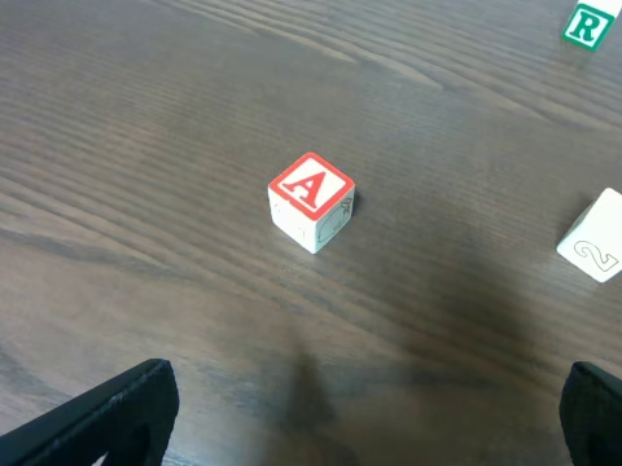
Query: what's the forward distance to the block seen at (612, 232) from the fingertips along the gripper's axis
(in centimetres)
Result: 11 centimetres ahead.
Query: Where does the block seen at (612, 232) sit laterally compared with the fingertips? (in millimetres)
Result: Estimate: 119 millimetres to the right.
